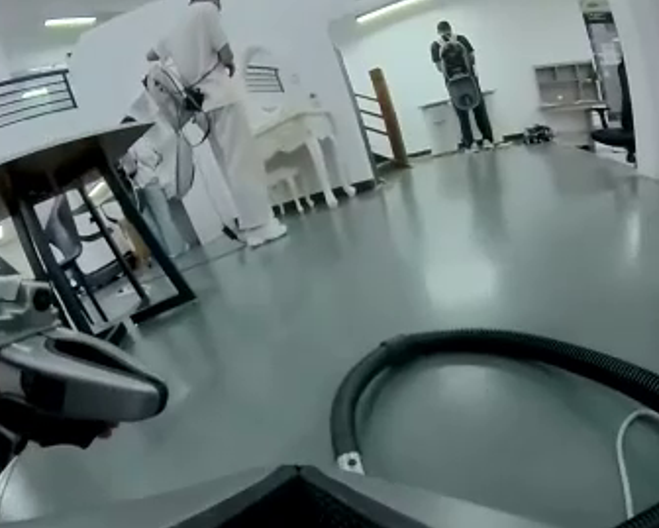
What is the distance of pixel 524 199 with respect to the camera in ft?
4.095

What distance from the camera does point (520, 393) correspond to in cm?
36.6

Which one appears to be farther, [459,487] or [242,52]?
[242,52]

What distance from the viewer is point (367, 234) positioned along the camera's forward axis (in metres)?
1.363

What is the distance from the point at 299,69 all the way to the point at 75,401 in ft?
9.694

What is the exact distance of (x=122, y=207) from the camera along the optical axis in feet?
3.361

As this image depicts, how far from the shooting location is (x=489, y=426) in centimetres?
33.3

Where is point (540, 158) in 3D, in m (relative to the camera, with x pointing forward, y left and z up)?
(2.292, -1.804, 0.955)

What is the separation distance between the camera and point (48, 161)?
71.2cm

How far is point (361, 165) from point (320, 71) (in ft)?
2.979

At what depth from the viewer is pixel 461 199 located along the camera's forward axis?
5.028 feet

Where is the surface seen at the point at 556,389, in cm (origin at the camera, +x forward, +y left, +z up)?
(34.8, -32.9, -16.4)

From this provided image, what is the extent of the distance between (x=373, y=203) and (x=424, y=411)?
1817 mm

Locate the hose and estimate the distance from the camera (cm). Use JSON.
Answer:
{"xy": [565, 352], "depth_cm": 34.9}

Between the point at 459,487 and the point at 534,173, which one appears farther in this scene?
the point at 534,173

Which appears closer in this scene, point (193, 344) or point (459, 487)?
point (459, 487)

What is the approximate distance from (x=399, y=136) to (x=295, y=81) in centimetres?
181.6

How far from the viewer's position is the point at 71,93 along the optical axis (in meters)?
3.596
